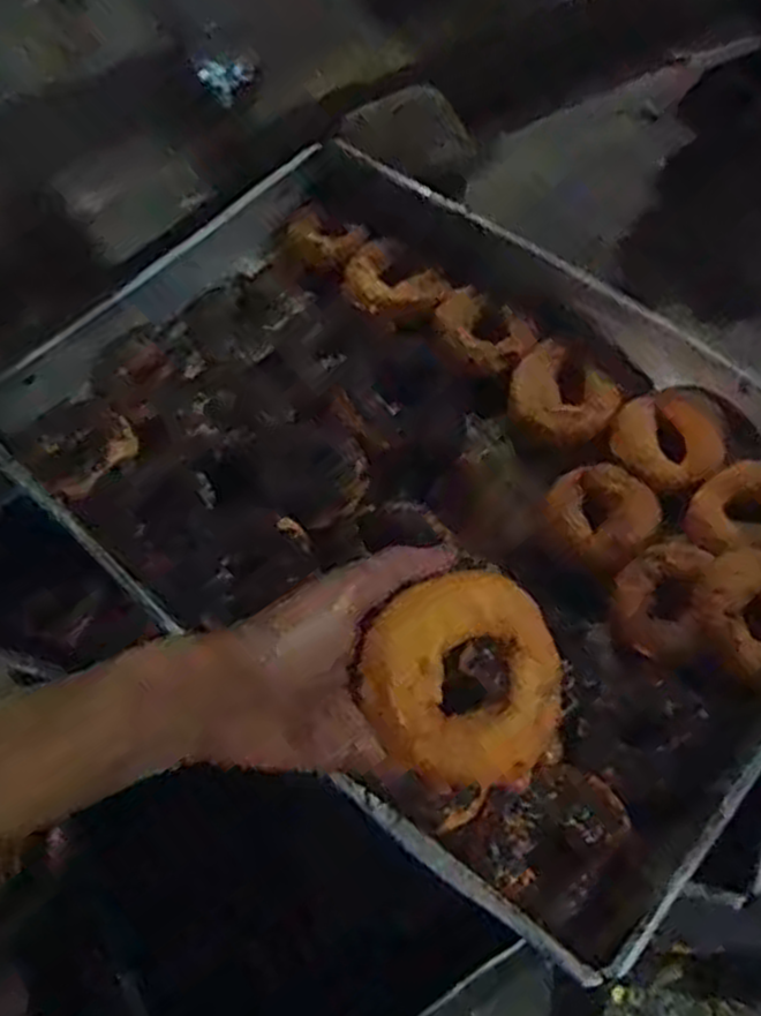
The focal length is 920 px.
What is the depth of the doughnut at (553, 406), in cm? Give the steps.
Edges: (514, 368), (603, 431)
True size ≈ 8.7 cm
Apparent size = √((603 - 514)² + (431 - 368)²) = 109 px
Distance from the camera = focal length · true size / apparent size = 920 · 8.7 / 109 = 73.4 cm
